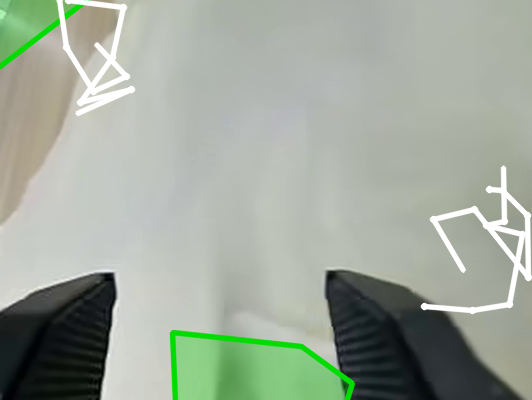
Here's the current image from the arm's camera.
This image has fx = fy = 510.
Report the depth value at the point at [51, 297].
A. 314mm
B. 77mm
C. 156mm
B
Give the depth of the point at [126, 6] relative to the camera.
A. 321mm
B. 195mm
A
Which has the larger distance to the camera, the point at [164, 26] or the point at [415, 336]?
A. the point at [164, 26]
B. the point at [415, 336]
A
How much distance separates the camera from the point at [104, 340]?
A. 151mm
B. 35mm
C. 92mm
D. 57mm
C
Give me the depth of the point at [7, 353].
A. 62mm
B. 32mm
A
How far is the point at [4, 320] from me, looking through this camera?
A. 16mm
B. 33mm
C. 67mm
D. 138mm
C
